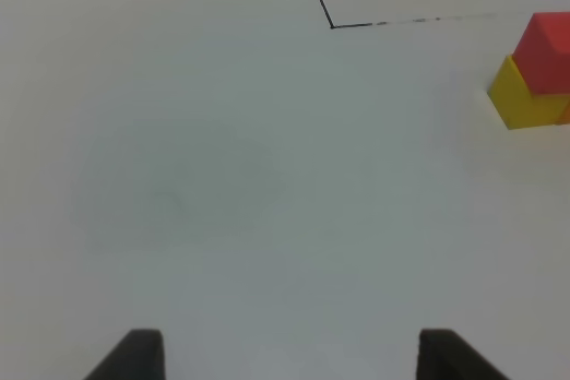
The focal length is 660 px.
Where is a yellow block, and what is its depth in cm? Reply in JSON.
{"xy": [521, 109], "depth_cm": 47.4}
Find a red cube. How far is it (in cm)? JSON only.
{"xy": [560, 52], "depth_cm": 42.8}
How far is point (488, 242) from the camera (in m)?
0.42
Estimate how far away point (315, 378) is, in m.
0.36
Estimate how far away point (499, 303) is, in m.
0.40
